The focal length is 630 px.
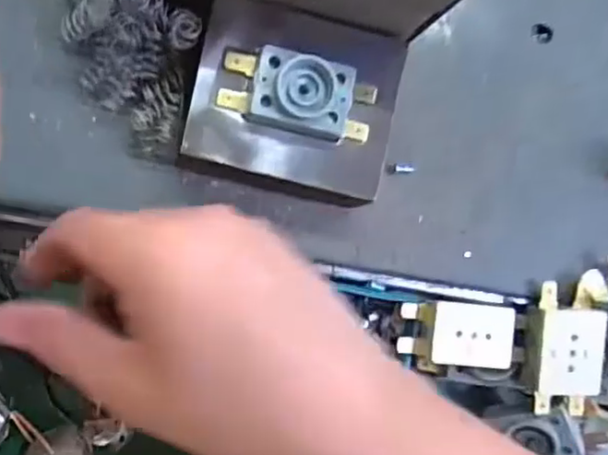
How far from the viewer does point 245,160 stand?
9.73 inches

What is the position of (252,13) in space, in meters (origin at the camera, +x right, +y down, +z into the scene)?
(-0.022, -0.083, 0.251)

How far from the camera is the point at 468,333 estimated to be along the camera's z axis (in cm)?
28.9

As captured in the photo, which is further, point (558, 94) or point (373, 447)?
point (558, 94)

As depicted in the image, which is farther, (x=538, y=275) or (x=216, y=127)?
(x=538, y=275)

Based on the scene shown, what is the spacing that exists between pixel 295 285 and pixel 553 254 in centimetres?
15.8

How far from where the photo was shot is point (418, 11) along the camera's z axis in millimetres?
249

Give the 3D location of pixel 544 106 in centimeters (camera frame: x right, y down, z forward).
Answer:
(10.5, -5.3, 31.0)

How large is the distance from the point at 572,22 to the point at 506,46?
0.112 ft

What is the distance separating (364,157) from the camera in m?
0.262

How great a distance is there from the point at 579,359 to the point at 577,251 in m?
0.049

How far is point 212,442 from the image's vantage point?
0.177m

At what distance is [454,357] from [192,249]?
0.496ft

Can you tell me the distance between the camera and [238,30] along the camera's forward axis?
250mm

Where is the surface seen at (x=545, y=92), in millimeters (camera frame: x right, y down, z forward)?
(105, -59, 311)

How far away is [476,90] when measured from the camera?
0.303 m

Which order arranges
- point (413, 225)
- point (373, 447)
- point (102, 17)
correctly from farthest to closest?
1. point (413, 225)
2. point (102, 17)
3. point (373, 447)

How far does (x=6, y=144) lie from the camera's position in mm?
243

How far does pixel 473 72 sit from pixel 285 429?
193mm

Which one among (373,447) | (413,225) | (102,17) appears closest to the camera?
(373,447)

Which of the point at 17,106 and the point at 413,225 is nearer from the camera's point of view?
the point at 17,106

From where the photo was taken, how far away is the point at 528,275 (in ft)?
0.992

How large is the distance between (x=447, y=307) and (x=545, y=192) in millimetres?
70
